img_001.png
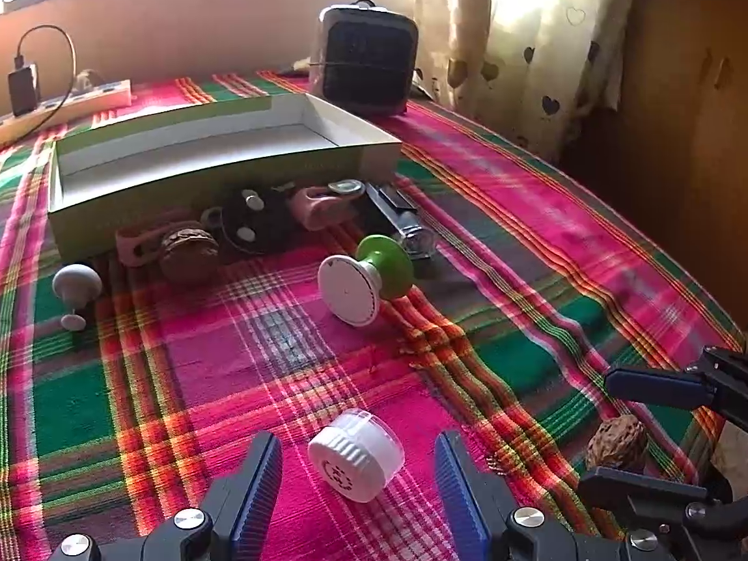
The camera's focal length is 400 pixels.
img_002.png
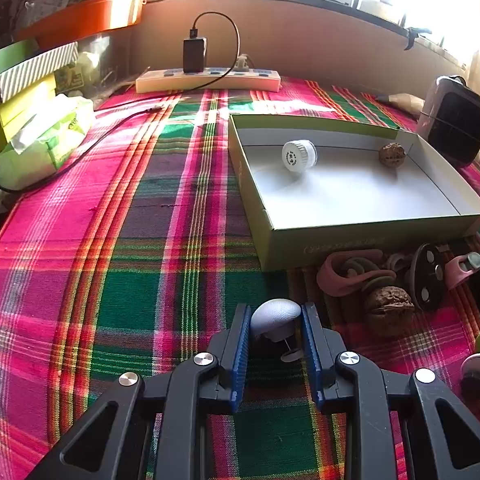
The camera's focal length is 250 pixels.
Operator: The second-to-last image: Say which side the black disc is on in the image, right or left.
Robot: left
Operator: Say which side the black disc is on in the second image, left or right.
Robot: right
